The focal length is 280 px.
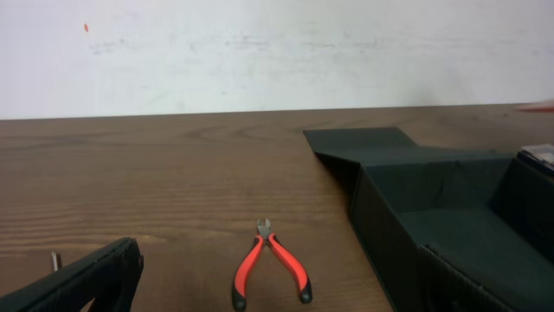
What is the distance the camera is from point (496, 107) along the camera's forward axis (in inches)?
27.25

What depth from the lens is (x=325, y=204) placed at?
14.44 inches

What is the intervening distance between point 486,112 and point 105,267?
0.807 meters

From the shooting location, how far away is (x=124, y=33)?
487 millimetres

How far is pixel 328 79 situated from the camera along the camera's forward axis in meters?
0.583

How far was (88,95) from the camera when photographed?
53.4cm

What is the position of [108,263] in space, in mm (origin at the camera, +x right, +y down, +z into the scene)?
(-48, 30, 78)

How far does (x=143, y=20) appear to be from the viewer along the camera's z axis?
18.93 inches

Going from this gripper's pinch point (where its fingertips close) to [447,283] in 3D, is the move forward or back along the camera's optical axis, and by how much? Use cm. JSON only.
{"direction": "back", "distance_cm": 1.9}

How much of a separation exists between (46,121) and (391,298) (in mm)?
652

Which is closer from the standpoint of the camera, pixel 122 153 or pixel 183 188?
pixel 183 188

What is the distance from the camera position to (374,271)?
11.15 inches

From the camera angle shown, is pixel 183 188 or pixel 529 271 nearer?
pixel 529 271

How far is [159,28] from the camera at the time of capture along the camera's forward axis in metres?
0.490

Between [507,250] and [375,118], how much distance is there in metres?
0.350

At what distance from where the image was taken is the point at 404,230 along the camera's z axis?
224mm

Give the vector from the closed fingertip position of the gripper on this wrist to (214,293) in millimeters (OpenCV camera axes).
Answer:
(-59, 93, 163)

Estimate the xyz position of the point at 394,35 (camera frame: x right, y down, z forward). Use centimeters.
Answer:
(23.1, -24.1, 55.8)

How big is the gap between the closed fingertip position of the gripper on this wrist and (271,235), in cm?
22.6

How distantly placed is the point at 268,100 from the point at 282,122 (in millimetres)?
59

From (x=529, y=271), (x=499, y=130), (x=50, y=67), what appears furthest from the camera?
(x=499, y=130)

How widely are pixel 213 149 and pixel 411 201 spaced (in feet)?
1.019

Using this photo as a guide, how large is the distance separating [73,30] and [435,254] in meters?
0.610

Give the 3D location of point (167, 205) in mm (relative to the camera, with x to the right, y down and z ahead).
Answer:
(-141, 62, 355)

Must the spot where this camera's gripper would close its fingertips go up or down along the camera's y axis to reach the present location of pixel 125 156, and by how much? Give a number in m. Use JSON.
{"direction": "up", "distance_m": 0.034}

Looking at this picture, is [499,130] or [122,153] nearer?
[122,153]

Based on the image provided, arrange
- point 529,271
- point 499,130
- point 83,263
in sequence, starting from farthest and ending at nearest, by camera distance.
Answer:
point 499,130 → point 529,271 → point 83,263
